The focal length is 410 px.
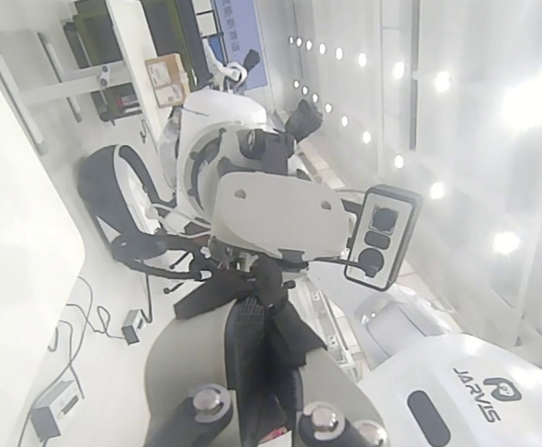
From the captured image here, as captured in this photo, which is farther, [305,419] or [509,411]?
[509,411]

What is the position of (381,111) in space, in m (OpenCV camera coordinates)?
(1.784, -1.654, 7.099)

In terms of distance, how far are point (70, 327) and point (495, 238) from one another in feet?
16.724

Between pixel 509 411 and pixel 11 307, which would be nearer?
pixel 509 411

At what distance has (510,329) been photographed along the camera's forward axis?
5079 mm

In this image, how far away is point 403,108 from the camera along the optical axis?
6.634 metres

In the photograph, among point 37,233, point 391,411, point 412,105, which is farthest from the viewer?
point 412,105

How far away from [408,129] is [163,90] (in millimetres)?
5073

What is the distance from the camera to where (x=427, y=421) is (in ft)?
1.251

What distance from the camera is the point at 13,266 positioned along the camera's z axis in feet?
1.916

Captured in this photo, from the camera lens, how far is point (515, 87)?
191.86 inches

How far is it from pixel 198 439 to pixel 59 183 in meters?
2.476

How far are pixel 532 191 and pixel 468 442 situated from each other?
519.7cm

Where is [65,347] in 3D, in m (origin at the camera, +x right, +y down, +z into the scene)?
(-0.939, 0.581, 1.805)

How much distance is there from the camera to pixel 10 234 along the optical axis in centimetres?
60.5

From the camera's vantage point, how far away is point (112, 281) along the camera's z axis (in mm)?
2535

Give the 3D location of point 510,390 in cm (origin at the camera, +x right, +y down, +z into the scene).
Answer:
(24.1, 16.9, 37.9)

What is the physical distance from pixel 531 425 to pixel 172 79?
2.385m

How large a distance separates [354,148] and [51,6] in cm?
547.5

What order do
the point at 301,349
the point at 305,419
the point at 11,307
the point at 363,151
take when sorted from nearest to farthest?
the point at 305,419 → the point at 301,349 → the point at 11,307 → the point at 363,151

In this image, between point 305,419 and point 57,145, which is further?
point 57,145

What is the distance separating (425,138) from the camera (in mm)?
6336

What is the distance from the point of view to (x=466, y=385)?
0.390 meters
